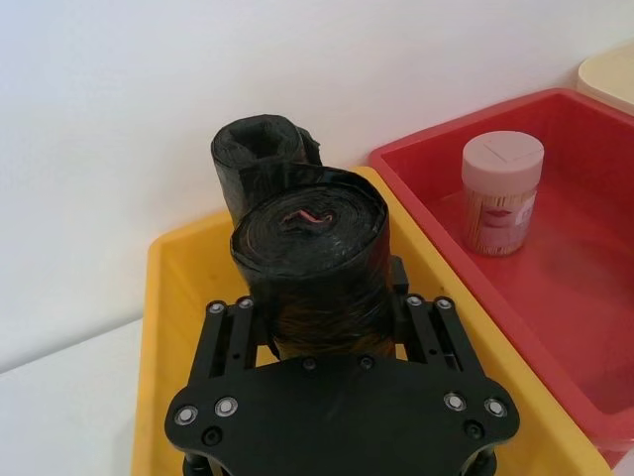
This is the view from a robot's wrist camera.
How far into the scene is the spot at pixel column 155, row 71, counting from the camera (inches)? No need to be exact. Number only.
9
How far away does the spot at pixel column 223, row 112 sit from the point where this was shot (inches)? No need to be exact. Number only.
10
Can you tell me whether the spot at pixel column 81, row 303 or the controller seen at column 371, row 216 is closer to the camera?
Controller not visible
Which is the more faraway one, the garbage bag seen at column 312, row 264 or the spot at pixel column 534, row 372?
spot at pixel column 534, row 372
